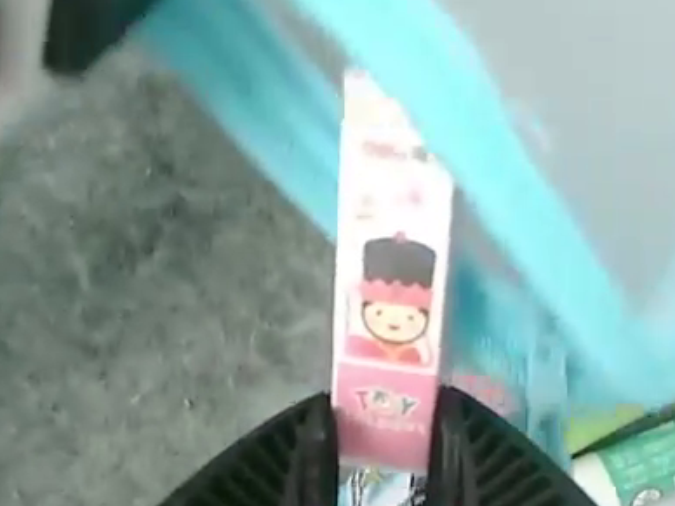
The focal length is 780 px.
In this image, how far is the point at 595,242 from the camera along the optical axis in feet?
0.738

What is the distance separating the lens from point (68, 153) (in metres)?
0.229

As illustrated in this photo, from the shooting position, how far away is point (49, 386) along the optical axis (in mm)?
237

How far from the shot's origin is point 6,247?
0.763ft

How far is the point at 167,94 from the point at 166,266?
0.156 feet

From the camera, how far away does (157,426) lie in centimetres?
23.6

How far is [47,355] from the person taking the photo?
0.774 feet

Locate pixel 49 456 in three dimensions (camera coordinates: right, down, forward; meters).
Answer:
(-0.083, 0.060, 0.239)

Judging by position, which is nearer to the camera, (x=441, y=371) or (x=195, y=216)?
(x=441, y=371)

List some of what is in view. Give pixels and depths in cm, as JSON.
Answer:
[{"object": "pink stationery stick", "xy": [392, 284], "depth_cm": 12.3}]

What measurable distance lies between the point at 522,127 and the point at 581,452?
0.099 meters

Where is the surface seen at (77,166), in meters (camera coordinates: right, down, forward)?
(-0.071, -0.024, 0.229)

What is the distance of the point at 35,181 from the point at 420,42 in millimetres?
150

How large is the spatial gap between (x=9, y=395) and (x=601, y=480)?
17.3cm

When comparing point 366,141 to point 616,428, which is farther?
point 616,428

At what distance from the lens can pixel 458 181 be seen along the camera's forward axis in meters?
0.119

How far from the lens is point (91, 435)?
238 mm
